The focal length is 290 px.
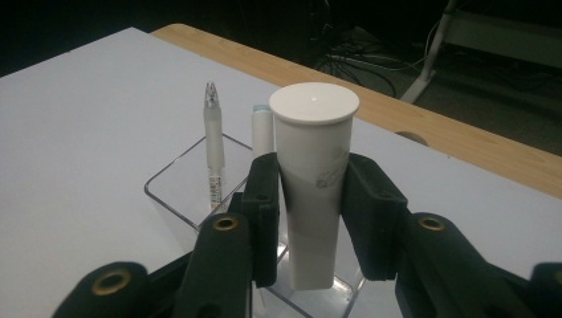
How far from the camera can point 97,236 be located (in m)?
0.253

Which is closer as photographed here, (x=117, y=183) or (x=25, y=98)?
(x=117, y=183)

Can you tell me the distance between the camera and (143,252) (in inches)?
9.55

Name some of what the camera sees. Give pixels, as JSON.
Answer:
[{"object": "white tube", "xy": [314, 179]}]

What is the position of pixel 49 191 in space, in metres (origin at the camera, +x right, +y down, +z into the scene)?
(-0.234, 0.033, 0.288)

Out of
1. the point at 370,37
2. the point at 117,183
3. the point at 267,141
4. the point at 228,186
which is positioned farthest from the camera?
the point at 370,37

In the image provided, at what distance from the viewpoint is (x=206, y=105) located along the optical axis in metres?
0.179

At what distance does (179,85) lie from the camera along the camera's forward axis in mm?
421

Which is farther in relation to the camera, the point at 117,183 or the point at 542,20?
the point at 542,20

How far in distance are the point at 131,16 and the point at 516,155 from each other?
1.222 meters

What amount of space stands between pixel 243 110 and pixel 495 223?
297 millimetres

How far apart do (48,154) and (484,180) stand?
0.476m

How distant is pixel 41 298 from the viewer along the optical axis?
218 millimetres

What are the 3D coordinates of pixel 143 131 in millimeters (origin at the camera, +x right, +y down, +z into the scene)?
(-168, -33, 351)

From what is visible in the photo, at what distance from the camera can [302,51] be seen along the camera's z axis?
163.3 cm

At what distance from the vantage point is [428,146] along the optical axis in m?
0.345

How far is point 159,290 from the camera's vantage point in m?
0.062

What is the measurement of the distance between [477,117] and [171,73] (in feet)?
5.012
